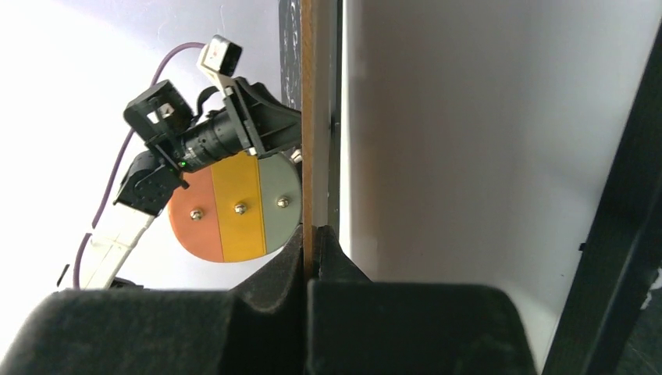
### What is the true 3D distance from the spot at 207,83 to the spot at 602,228? Roughly is fine. Use a full sentence.
The vector from the spot at 207,83 to the spot at 602,228 has a length of 742 mm.

### Would the spot at 329,347 be farther from the viewpoint than the spot at 557,207? (yes/no)
no

### is the spot at 269,270 more distant from the lens than the spot at 602,228
(yes/no)
no

